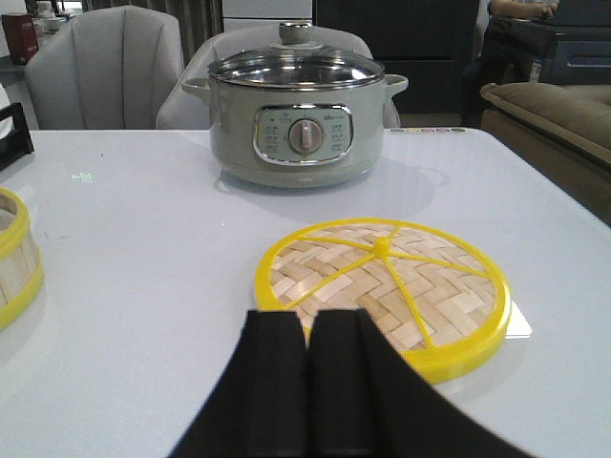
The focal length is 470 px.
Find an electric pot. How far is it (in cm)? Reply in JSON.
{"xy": [296, 104], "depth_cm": 54.9}
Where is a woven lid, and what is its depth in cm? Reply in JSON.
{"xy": [435, 296], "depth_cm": 37.1}
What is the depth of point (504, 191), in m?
0.636
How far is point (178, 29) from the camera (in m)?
1.359
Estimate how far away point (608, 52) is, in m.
1.658
